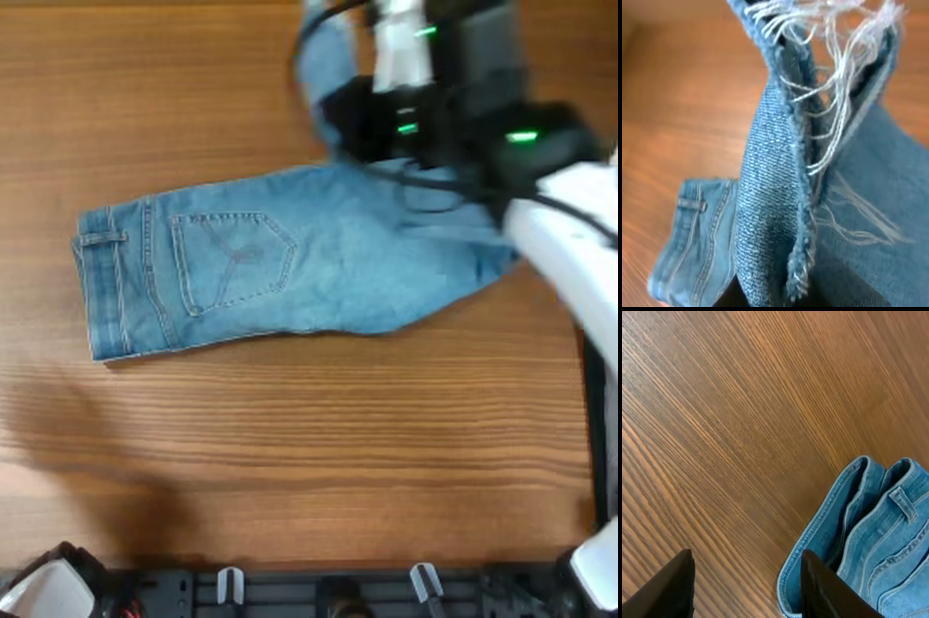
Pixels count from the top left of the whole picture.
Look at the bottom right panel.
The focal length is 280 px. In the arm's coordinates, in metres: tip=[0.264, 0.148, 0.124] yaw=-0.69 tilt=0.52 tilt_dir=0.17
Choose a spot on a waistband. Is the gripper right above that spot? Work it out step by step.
Waistband: pixel (885, 523)
Spot straight below the gripper: (688, 495)
Gap right in the picture: about 0.186 m
Gap up in the picture: about -0.033 m
Picture right, in the arm's axes = (cos(yaw), sin(yaw)) = (cos(-0.69), sin(-0.69)) = (0.771, -0.637)
Picture up, in the arm's axes = (-sin(yaw), cos(yaw)) = (0.637, 0.771)
Move = gap right * picture right + gap up * picture up = 0.186 * (0.771, -0.637) + (-0.033) * (0.637, 0.771) = (0.122, -0.144) m
Target = tip + move = (0.264, 0.148) + (0.122, -0.144) = (0.386, 0.004) m
Length of the move = sqrt(0.122^2 + (-0.144)^2) = 0.189 m
Lined up (within 0.02 m)? 0.189 >= 0.02, so no
